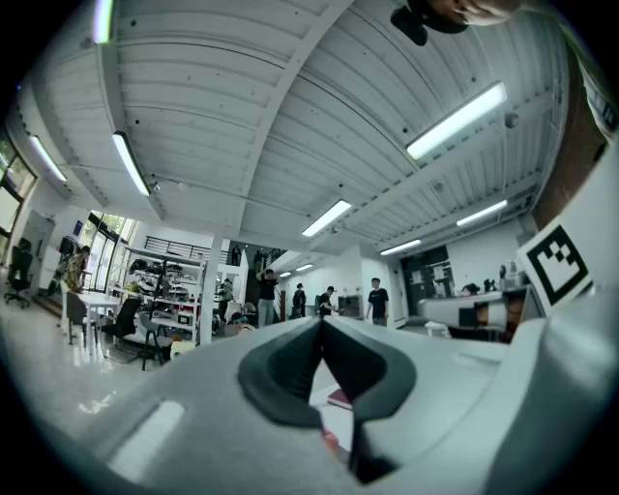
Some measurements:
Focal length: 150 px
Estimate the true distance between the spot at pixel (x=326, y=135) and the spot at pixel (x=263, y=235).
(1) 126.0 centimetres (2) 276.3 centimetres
2
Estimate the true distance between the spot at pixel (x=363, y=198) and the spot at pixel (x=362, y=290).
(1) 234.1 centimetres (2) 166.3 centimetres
1
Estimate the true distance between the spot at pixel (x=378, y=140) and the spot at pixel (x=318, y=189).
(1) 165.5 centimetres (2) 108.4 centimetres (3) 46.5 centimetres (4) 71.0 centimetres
2
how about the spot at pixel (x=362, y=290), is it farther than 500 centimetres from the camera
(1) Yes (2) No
2
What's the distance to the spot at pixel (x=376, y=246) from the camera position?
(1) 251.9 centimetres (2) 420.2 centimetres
2
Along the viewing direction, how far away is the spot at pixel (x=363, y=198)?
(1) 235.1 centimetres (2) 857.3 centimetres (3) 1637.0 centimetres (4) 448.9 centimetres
1
